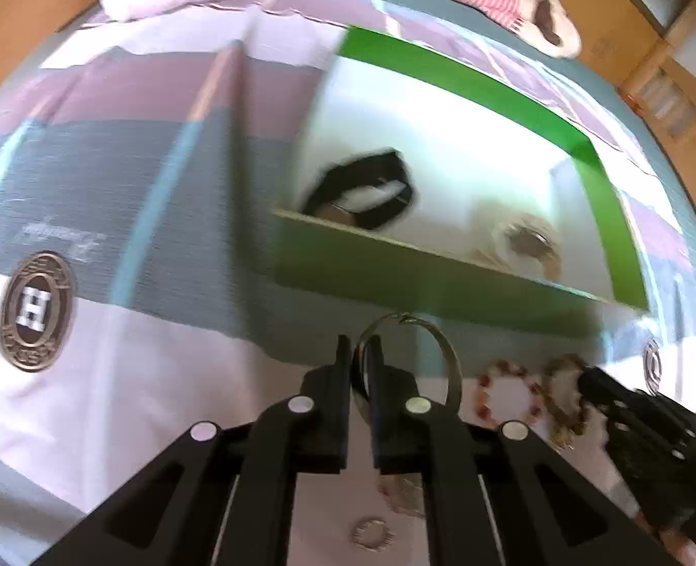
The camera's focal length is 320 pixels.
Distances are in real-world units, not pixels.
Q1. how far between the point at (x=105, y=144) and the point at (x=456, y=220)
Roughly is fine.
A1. About 29cm, straight-line.

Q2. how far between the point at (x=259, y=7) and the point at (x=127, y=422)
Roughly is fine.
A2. About 49cm, straight-line.

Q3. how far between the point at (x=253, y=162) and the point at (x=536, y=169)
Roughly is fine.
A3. About 30cm, straight-line.

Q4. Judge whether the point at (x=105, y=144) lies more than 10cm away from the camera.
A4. Yes

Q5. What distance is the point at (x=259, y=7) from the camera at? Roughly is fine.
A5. The camera is 30cm from the point at (x=259, y=7).

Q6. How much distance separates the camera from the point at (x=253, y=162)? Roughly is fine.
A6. About 20cm.

